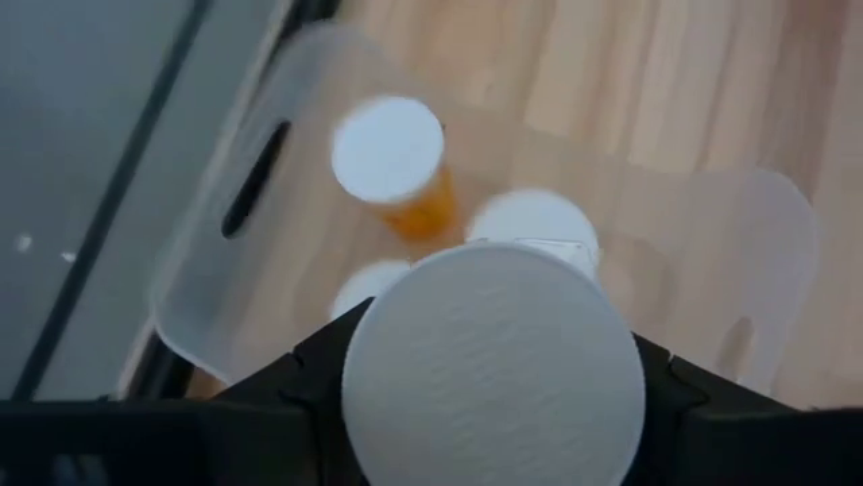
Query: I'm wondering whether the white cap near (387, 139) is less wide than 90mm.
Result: Yes
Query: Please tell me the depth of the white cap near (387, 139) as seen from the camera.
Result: The camera is 175mm from the white cap near (387, 139).
